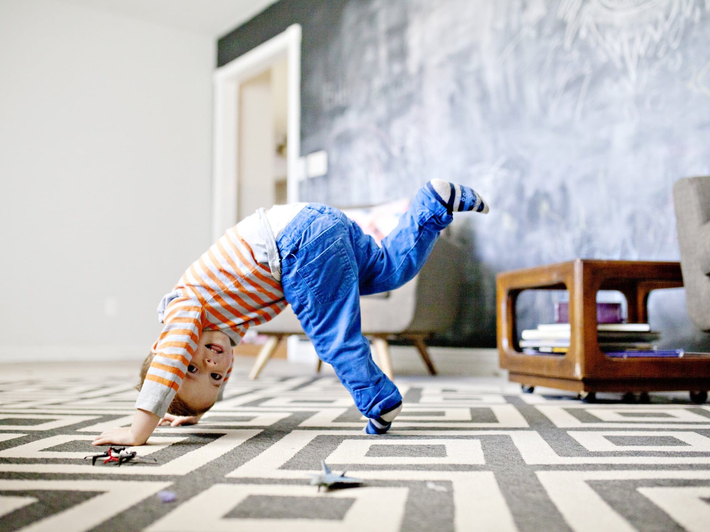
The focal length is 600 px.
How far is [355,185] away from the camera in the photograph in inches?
125

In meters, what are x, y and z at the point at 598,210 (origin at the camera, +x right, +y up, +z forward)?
(0.85, 0.20, 2.13)

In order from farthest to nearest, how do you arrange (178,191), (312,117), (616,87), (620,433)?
(178,191), (312,117), (616,87), (620,433)

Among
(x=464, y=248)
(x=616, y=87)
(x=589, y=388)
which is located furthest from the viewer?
(x=464, y=248)

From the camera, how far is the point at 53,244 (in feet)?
12.4

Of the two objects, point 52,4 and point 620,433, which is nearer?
point 620,433

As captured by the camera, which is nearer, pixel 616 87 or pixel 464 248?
pixel 616 87

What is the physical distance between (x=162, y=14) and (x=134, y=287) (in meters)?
1.93

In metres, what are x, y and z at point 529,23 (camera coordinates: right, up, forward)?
(0.69, 0.96, 2.40)

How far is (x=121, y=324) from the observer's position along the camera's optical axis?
402 cm

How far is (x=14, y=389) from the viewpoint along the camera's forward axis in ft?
6.04

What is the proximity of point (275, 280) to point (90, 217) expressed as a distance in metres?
3.29

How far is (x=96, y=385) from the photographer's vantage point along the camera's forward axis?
2.00m

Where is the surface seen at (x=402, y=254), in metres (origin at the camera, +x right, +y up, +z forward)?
(0.09, 0.02, 1.16)

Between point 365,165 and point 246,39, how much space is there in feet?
5.72

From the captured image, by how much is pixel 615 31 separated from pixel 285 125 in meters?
3.43

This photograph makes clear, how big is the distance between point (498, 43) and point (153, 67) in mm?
2732

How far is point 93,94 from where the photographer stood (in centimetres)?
399

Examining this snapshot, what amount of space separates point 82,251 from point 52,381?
6.25 feet

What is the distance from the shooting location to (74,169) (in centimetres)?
390

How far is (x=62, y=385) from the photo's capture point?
6.54 ft

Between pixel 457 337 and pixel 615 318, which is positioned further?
pixel 457 337

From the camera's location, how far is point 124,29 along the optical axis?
416cm
